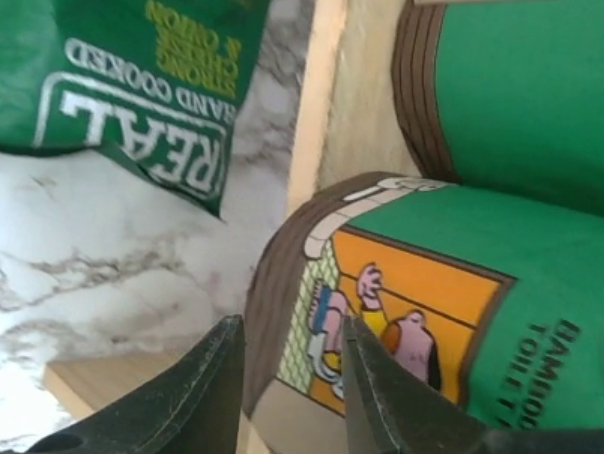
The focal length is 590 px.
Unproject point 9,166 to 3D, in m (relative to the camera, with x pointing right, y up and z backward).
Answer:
(-0.163, 0.034, -0.331)

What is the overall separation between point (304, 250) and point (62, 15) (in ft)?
0.62

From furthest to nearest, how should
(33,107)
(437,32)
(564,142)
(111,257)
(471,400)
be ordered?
(111,257)
(33,107)
(437,32)
(564,142)
(471,400)

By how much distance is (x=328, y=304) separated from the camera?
0.16 m

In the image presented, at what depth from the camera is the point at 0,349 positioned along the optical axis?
0.34 meters

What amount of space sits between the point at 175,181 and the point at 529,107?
236 mm

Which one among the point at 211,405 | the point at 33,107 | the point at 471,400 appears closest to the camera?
the point at 211,405

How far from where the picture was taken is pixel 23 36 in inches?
10.79

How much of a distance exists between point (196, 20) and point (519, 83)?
238 mm

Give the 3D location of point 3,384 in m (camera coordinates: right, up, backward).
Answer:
(-0.178, -0.094, -0.349)

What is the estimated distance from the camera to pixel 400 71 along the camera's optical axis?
20.5cm

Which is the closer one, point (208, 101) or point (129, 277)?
point (208, 101)

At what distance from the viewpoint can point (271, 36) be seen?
0.43 metres

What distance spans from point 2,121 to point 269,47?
0.697 feet

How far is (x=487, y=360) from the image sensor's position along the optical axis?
13.3 cm

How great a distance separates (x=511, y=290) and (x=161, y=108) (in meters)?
0.25

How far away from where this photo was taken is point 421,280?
5.89 inches

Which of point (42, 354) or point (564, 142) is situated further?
point (42, 354)

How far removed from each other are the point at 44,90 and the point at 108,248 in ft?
0.41

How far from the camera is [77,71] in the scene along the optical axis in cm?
28.8

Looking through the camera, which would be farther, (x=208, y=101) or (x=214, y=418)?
(x=208, y=101)

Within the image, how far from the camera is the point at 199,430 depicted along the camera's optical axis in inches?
3.61

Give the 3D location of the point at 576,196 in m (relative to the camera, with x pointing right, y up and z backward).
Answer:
(0.081, 0.009, -0.172)
